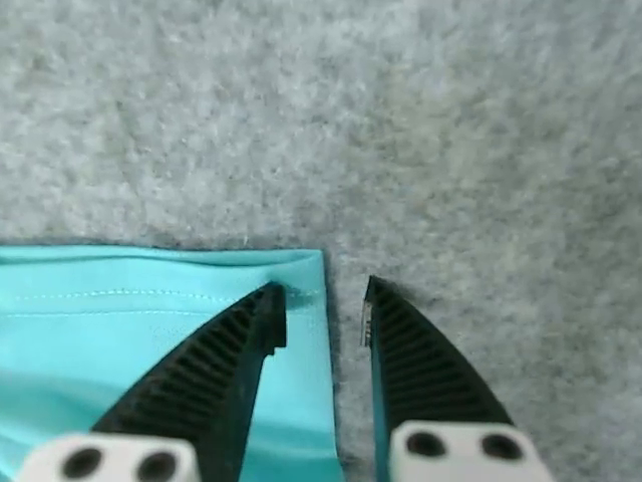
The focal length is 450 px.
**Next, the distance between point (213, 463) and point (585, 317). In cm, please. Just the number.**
10.6

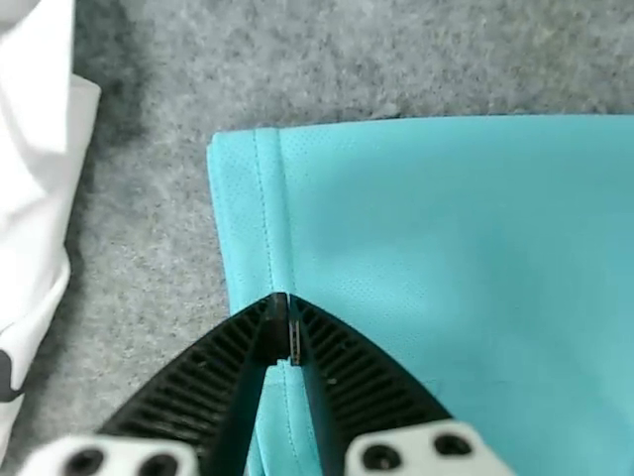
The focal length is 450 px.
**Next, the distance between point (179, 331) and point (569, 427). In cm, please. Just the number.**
14.4

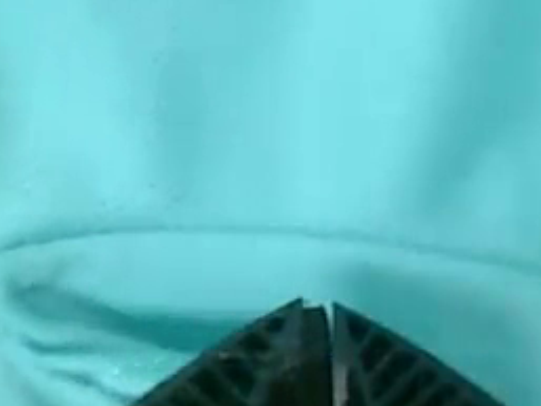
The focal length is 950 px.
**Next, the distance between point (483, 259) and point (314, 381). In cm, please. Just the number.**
3.3

